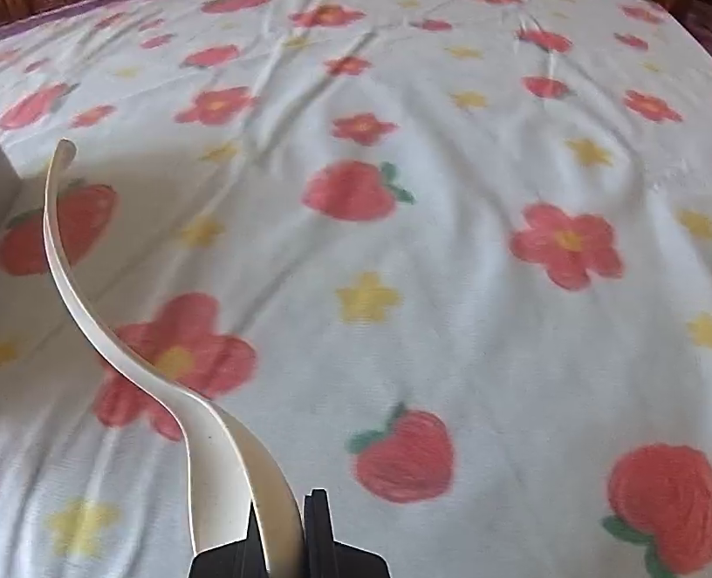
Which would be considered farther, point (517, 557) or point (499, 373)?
point (499, 373)

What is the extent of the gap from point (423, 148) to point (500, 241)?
8.2cm

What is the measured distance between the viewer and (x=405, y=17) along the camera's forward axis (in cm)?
44.4

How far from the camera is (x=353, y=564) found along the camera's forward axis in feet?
0.290

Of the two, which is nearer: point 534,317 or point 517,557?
point 517,557

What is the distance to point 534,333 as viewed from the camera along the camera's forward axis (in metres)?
0.203

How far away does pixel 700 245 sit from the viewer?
0.235 m

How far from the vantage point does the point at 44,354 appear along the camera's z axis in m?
0.212

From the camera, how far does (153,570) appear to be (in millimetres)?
147

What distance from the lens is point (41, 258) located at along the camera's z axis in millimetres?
258

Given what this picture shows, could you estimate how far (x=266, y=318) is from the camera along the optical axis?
0.708 feet

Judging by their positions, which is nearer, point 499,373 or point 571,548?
point 571,548

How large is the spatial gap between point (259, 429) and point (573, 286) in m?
0.143

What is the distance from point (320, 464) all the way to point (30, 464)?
0.116 metres

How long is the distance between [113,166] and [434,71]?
8.88 inches

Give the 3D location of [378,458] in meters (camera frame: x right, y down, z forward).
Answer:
(0.008, 0.056, 0.173)

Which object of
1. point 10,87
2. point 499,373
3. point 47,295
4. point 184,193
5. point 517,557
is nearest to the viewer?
point 517,557

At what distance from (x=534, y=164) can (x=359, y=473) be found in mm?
196

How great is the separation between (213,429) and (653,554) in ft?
0.477

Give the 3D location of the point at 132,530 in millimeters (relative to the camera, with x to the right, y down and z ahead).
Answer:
(-75, 81, 157)

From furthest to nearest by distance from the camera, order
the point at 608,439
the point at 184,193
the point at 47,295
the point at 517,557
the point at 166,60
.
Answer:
the point at 166,60 > the point at 184,193 > the point at 47,295 > the point at 608,439 > the point at 517,557

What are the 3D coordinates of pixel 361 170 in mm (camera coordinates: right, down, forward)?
(4, -63, 281)

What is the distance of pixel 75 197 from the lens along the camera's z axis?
29.3 cm
